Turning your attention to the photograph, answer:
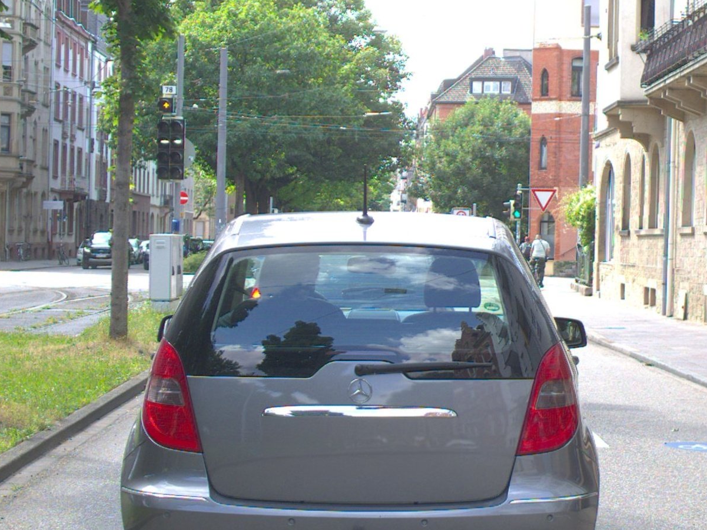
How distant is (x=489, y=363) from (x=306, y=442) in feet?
2.76

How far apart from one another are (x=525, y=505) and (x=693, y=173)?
3501 cm

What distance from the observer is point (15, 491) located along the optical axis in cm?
1195

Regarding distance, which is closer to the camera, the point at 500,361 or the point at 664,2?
the point at 500,361

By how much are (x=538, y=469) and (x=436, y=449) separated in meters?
0.37

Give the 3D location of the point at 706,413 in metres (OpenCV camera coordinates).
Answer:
(3.24, 1.35, 18.38)

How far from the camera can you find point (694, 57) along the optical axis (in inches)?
1421

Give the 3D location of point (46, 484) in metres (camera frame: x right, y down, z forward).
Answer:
(-1.86, 1.32, 12.32)

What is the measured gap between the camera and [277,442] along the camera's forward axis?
709cm

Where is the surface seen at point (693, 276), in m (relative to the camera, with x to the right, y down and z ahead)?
(6.98, 0.23, 41.22)

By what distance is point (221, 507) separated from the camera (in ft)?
23.4

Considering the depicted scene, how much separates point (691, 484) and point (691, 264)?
29.0 metres

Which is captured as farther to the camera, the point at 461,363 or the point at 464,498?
the point at 461,363

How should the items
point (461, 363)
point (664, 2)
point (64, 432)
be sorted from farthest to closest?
point (664, 2)
point (64, 432)
point (461, 363)

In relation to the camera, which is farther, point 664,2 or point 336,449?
point 664,2

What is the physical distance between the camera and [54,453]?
13.5 m

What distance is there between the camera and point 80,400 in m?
16.2

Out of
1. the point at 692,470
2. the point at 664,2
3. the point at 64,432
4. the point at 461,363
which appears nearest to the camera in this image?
the point at 461,363

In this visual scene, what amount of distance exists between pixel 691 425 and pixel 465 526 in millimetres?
10377

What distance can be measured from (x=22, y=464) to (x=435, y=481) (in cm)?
610

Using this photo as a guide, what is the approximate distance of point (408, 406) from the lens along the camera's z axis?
7.02 metres

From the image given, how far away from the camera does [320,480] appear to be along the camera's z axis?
276 inches

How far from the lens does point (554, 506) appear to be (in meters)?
7.03
